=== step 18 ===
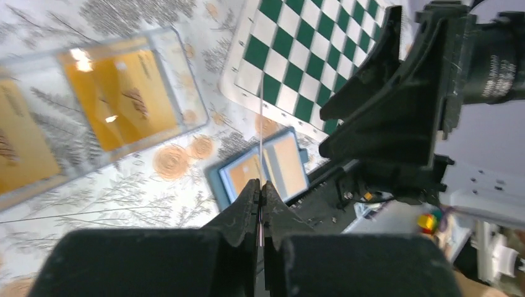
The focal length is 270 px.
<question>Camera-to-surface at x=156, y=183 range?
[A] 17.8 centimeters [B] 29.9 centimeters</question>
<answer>[B]</answer>
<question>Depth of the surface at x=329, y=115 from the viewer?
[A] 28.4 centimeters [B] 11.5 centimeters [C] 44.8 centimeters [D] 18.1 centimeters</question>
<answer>[A]</answer>
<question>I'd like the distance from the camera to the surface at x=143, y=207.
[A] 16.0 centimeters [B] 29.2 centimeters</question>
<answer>[B]</answer>
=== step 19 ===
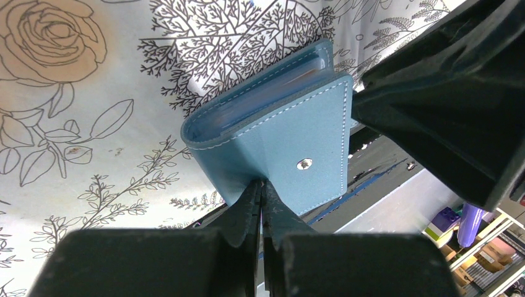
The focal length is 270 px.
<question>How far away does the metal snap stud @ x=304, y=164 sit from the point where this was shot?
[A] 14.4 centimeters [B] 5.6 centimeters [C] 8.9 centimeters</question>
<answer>[A]</answer>
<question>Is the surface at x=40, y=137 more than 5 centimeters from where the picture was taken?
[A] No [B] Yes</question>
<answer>[B]</answer>
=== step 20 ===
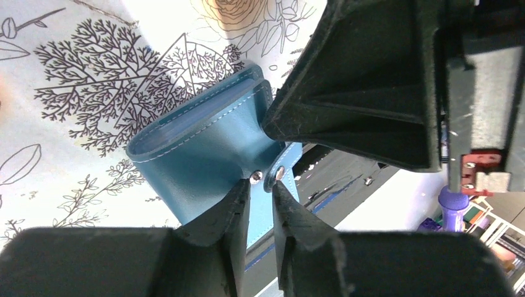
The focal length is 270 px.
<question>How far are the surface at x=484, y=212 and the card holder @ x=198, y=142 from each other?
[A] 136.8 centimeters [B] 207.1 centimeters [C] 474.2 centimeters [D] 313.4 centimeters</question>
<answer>[C]</answer>
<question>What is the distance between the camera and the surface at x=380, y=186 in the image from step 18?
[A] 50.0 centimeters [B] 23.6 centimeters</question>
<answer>[A]</answer>
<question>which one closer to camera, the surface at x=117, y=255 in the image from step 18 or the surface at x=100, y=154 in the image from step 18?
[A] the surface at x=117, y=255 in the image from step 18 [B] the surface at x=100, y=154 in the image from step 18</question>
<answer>[A]</answer>
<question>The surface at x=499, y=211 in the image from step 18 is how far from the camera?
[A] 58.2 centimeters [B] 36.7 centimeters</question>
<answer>[B]</answer>
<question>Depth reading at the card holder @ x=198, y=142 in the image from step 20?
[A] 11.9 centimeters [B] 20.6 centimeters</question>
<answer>[A]</answer>
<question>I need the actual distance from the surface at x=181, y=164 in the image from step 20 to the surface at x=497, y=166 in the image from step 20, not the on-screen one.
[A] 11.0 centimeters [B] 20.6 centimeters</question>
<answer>[A]</answer>
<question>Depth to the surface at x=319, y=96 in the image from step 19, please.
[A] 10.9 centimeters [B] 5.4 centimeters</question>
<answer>[A]</answer>
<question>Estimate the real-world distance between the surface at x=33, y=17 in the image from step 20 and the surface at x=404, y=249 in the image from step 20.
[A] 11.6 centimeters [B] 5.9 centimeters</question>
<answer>[A]</answer>
